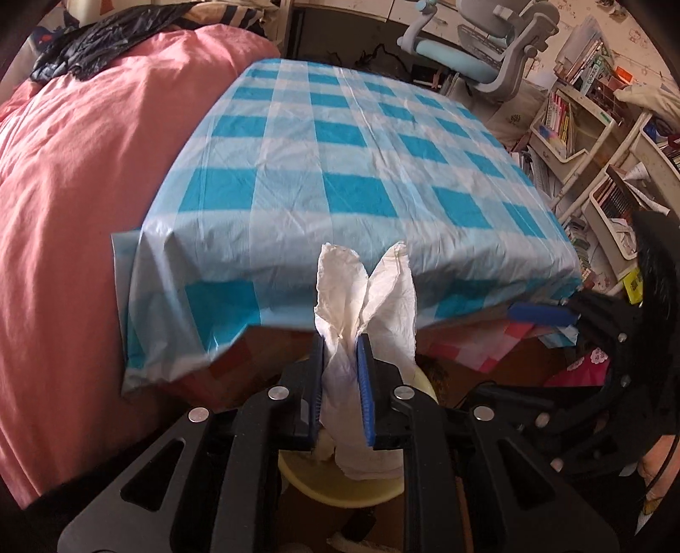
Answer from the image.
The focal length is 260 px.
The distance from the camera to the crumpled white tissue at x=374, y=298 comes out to 13.1 cm.
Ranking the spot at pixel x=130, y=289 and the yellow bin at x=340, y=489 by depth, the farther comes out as the yellow bin at x=340, y=489.
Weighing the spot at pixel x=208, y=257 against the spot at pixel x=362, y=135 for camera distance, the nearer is the spot at pixel x=208, y=257.
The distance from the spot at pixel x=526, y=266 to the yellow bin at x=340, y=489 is 34.2 cm.
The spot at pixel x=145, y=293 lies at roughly 15.7 cm from the camera.
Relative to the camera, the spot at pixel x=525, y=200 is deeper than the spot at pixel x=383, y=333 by 16.1 cm.
